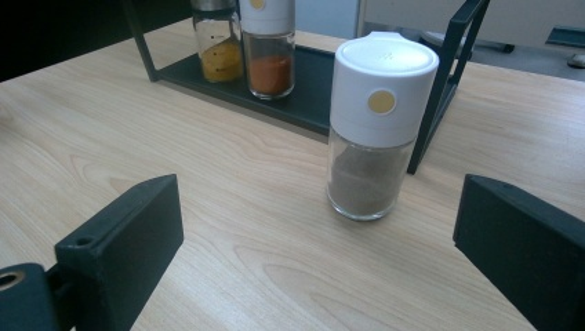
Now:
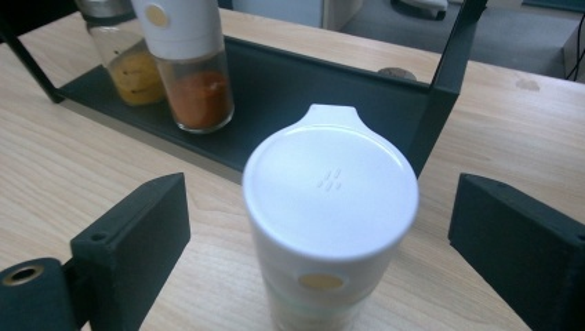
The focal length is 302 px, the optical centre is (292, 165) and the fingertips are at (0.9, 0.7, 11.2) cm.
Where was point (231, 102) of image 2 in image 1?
[293, 79]
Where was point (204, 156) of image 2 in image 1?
[270, 116]
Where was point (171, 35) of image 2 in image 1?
[264, 15]
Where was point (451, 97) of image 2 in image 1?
[463, 27]
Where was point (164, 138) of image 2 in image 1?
[238, 104]
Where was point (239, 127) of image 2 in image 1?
[296, 97]
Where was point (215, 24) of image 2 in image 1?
[293, 11]
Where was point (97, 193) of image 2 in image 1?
[189, 135]
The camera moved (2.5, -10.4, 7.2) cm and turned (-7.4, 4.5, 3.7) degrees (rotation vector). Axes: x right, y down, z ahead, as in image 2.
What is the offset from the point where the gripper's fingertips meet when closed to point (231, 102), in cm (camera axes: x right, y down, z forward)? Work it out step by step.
Match in image 1: (293, 79)
Lens distortion: small
With the camera's turn undone = (293, 79) rotated by (7.4, -4.5, -3.7) degrees = (262, 35)
Disparity in y = 35 - 102 = -67 px
Pixels from centre = 35 - 165 = -130 px
Depth = (focal length * move down - pixels from centre * move ahead) / disparity = (302 * (-10.4) - (-130) * 7.2) / (-67) = (-3140.8 - (-936)) / (-67) = -2204.8 / (-67) = 32.9 cm
Right of the camera = (x - centre x) * depth / focal length = (231 - 292) * 32.9 / 302 = -6.6 cm
Down from the camera = (y - centre y) * depth / focal length = (102 - 165) * 32.9 / 302 = -6.9 cm
Offset = (right, down, depth) - fingertips = (-6.6, -6.9, 32.9) - (0.9, 0.7, 11.2) = (-7.5, -7.6, 21.7) cm
If I closed now, would that point be between the fingertips? no
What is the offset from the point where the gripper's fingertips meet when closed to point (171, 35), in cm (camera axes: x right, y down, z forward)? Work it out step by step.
Match in image 1: (264, 15)
Lens distortion: small
With the camera's turn undone = (264, 15) rotated by (7.4, -4.5, -3.7) degrees = (225, -36)
Disparity in y = -36 - 35 = -71 px
Pixels from centre = -36 - 165 = -201 px
Depth = (focal length * move down - pixels from centre * move ahead) / disparity = (302 * (-10.4) - (-201) * 7.2) / (-71) = (-3140.8 - (-1447.2)) / (-71) = -1693.6 / (-71) = 23.9 cm
Right of the camera ≈ -9.6 cm
Down from the camera ≈ -10.4 cm
Offset = (right, down, depth) - fingertips = (-9.6, -10.4, 23.9) - (0.9, 0.7, 11.2) = (-10.5, -11.1, 12.7) cm
If I closed now, would that point be between the fingertips? no
